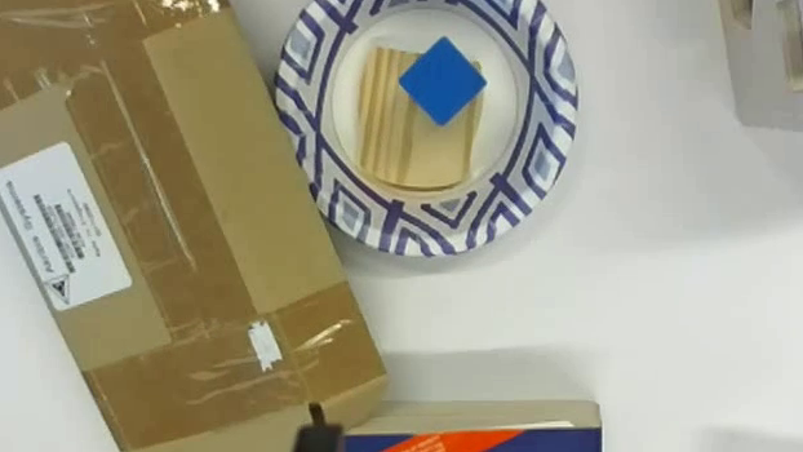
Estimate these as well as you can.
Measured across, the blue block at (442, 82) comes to 3 cm.
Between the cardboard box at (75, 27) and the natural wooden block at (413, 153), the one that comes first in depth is the cardboard box.
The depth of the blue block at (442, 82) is 49 cm.
